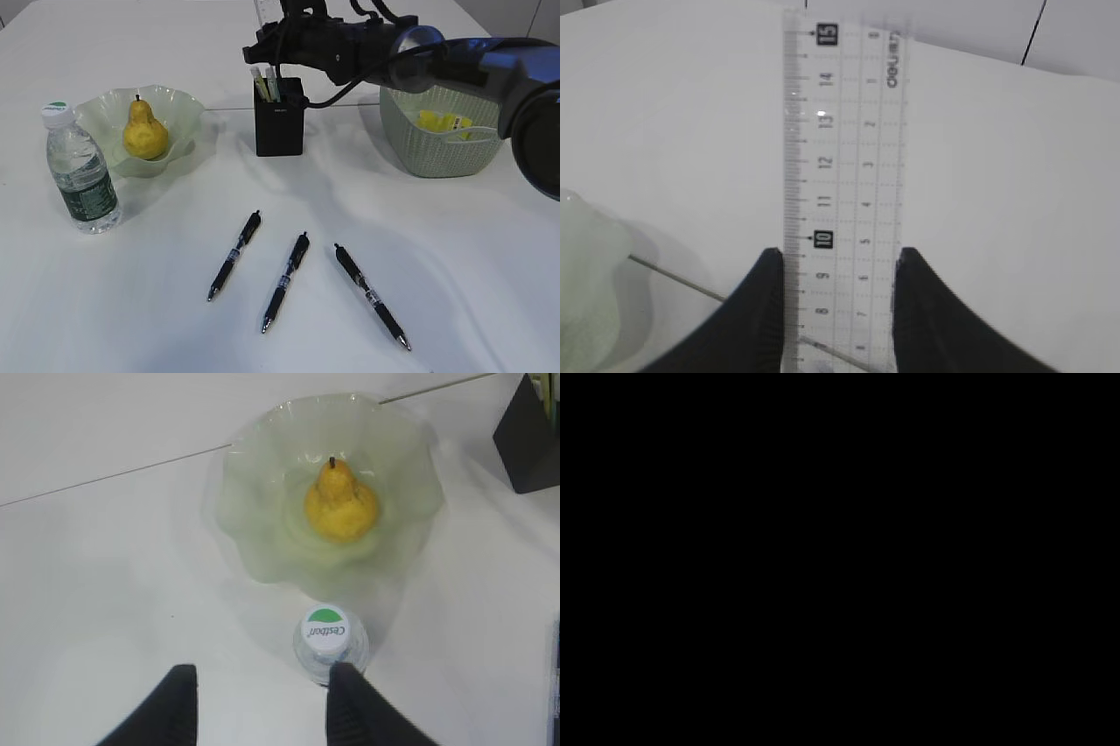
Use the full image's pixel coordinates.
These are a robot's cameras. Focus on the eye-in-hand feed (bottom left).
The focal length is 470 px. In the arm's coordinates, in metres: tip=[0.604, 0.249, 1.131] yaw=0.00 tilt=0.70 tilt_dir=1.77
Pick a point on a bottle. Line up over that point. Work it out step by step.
Bottle: at (328, 638)
Spot straight below the gripper: (318, 721)
Gap right in the picture ≈ 0.016 m
Gap up in the picture ≈ 0.048 m
Picture right, in the arm's axes = (cos(yaw), sin(yaw)) = (cos(0.00), sin(0.00)) = (1.000, 0.000)
Picture up, in the arm's axes = (-sin(yaw), cos(yaw)) = (0.000, 1.000)
Move = gap right × picture right + gap up × picture up = 0.016 × (1.000, 0.000) + 0.048 × (0.000, 1.000) = (0.016, 0.048) m
New position = tip + move = (0.604, 0.249) + (0.016, 0.048) = (0.620, 0.297) m
Distance to move = √(0.016² + 0.048²) = 0.051 m
Lined up before the move (within 0.02 m)? 0.051 ≥ 0.02, so no
